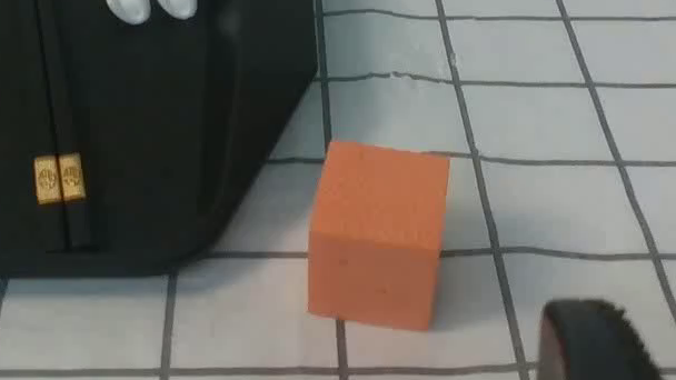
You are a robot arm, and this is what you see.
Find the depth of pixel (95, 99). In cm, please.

31.9 centimetres

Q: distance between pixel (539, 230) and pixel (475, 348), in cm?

4.7 centimetres

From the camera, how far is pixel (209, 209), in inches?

11.2 inches

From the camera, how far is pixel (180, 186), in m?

0.296 metres

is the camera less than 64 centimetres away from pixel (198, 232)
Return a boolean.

true

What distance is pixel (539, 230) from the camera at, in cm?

29.5 centimetres

